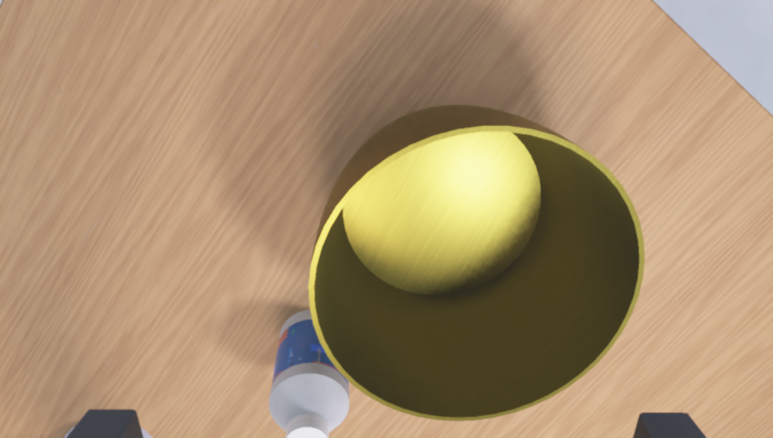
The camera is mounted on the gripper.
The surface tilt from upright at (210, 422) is 90 degrees.
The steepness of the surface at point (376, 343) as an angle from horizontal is 83 degrees.
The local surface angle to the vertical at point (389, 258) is 90 degrees.
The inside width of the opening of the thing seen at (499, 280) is 19.8 cm.
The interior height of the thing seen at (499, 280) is 12.7 cm.
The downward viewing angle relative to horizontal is 66 degrees.
